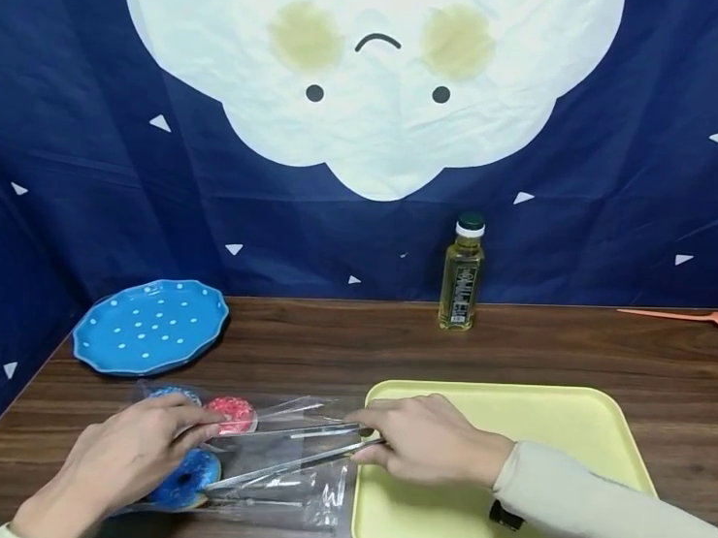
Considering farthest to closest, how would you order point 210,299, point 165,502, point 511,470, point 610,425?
point 210,299, point 610,425, point 165,502, point 511,470

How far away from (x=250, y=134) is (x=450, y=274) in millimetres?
310

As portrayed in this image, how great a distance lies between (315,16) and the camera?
452 mm

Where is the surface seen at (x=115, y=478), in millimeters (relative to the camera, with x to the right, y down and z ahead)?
(-182, 175, 355)

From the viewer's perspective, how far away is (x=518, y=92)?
464 millimetres

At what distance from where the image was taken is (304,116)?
0.515 m

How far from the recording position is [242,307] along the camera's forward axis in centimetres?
73.2

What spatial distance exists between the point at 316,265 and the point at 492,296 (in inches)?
11.27

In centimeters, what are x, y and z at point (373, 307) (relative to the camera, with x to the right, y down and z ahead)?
(2.3, 6.7, 71.7)

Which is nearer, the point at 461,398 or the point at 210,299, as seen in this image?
the point at 461,398

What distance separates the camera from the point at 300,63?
0.482 metres

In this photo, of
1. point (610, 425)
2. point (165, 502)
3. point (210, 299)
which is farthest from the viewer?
point (210, 299)

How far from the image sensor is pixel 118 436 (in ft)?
1.243

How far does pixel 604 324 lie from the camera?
0.662 meters

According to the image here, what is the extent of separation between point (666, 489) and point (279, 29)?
66.0 cm

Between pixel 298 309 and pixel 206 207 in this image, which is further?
pixel 298 309

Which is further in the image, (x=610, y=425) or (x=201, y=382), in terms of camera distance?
(x=201, y=382)

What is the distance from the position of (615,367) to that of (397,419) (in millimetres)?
367

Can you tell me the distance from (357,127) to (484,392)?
1.246ft

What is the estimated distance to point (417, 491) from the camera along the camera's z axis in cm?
47.1

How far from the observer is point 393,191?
56.3cm

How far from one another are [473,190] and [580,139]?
0.135 m

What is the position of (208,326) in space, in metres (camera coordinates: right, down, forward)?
(-0.211, 0.090, 0.665)
